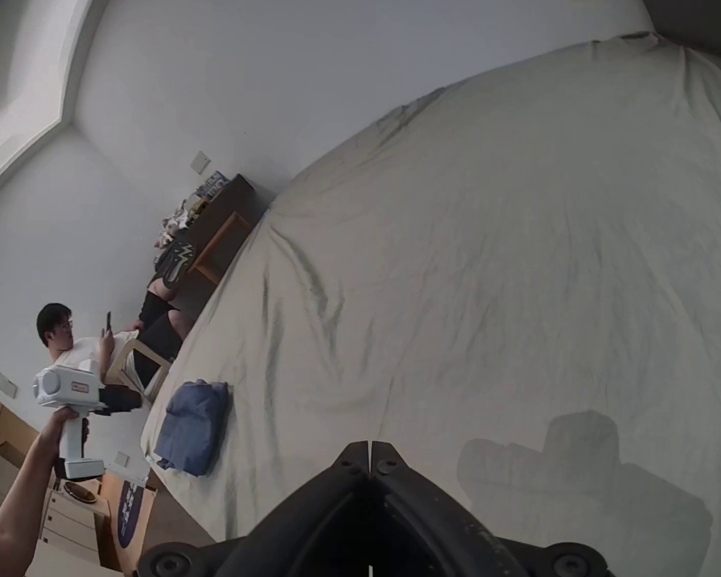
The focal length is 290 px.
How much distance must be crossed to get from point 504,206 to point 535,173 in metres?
0.081

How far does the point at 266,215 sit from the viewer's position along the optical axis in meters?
1.326

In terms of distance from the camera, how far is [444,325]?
0.282 meters

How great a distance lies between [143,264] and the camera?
5.913ft

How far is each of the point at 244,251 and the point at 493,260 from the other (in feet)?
3.431

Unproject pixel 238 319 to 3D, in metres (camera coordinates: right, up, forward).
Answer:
(-0.297, -0.070, 0.666)

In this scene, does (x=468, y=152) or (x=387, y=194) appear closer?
(x=468, y=152)

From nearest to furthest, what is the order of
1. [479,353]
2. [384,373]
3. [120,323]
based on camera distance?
[479,353] → [384,373] → [120,323]

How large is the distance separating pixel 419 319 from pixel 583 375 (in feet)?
0.582

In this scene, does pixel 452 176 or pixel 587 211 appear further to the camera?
pixel 452 176

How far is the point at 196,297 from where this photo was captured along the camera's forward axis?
1.543 meters

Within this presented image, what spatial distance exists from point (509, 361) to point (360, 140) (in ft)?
3.788

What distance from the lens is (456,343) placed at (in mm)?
259

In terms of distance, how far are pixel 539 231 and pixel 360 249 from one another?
292 mm

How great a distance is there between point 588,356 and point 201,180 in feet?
7.125

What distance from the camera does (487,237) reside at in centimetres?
32.1

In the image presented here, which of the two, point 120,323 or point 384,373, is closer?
point 384,373

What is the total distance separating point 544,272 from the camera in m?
0.243

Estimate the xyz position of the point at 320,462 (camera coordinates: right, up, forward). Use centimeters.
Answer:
(-4.3, -17.9, 26.1)

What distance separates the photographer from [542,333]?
209 mm

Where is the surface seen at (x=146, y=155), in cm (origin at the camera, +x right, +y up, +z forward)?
(-154.8, 100.3, 160.5)

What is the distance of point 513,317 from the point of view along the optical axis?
23.7cm

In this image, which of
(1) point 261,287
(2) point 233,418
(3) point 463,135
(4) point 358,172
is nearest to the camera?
(2) point 233,418
